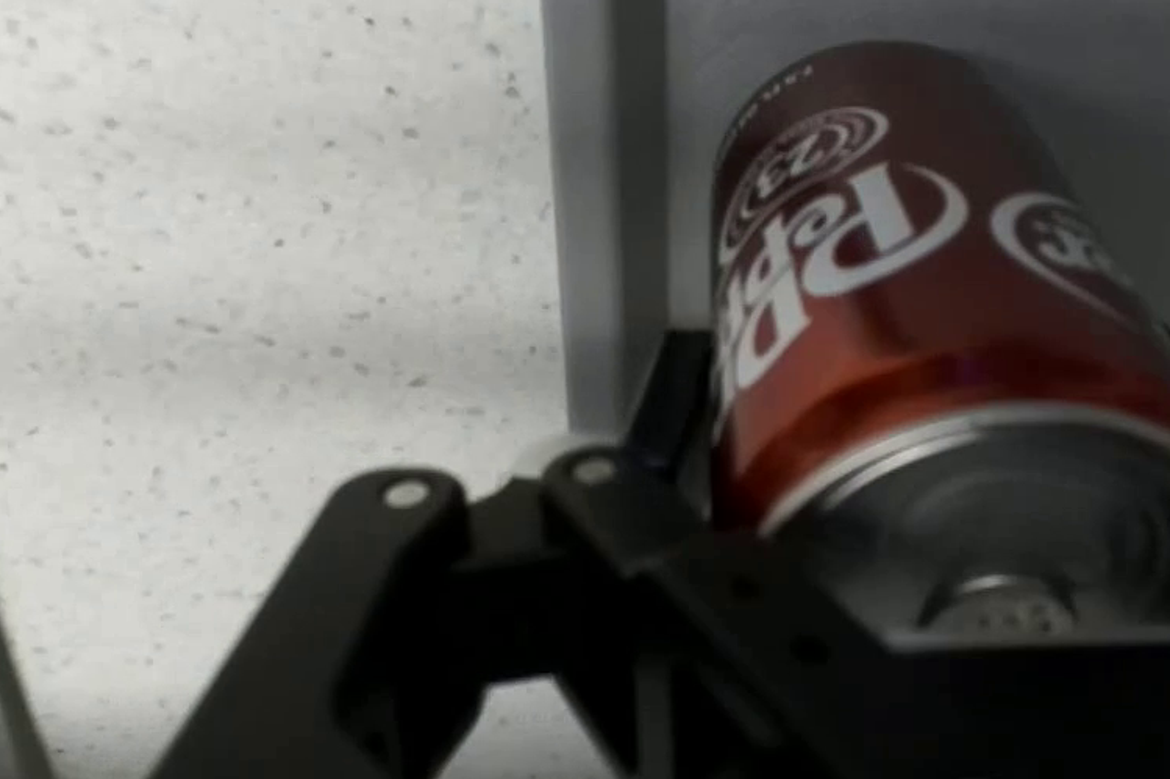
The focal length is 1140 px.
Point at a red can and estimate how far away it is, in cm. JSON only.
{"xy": [977, 448], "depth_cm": 11.7}
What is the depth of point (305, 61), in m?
0.207
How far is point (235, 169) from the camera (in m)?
0.217
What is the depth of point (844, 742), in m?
0.074
